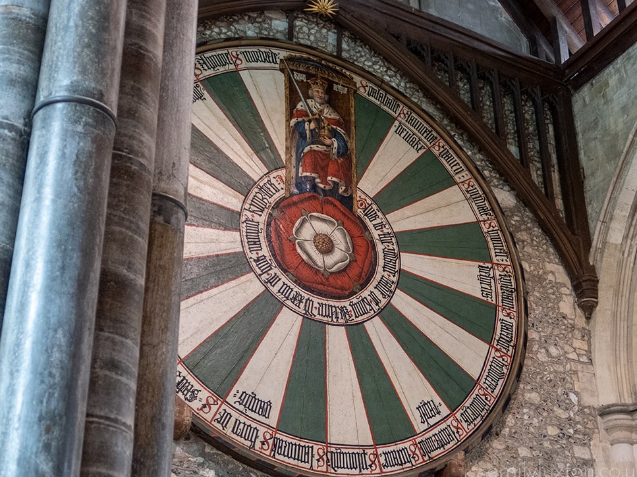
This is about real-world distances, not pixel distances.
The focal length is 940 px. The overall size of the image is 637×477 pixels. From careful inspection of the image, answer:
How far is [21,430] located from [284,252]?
3.52 m

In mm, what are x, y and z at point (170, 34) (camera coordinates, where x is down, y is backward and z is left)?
(-668, -3081, 485)

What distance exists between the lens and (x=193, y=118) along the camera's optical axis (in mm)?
5494

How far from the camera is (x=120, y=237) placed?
2447 millimetres

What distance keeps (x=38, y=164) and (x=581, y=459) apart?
14.6 feet

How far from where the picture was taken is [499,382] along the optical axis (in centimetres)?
571

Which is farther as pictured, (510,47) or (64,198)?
(510,47)

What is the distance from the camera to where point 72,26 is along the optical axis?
247 cm

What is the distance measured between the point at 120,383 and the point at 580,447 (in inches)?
166

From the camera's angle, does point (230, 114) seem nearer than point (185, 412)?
No

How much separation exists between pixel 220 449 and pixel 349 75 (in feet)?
9.19

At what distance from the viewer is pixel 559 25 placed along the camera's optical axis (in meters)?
7.49

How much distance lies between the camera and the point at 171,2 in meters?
3.15

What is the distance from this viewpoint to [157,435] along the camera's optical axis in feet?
8.04

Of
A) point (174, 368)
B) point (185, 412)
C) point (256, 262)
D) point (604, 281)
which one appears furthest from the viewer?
point (604, 281)

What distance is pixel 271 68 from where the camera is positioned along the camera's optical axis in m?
5.98

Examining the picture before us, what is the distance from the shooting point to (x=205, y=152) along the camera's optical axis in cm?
539

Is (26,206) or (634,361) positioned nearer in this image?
(26,206)

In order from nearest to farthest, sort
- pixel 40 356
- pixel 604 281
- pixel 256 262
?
pixel 40 356 < pixel 256 262 < pixel 604 281

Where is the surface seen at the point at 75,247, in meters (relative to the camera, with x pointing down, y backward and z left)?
(0.02, -2.22, 0.57)

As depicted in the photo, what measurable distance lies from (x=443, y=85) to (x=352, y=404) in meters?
2.53

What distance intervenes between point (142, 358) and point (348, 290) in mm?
3116

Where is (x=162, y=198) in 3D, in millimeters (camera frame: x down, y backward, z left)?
(-117, -2747, 455)
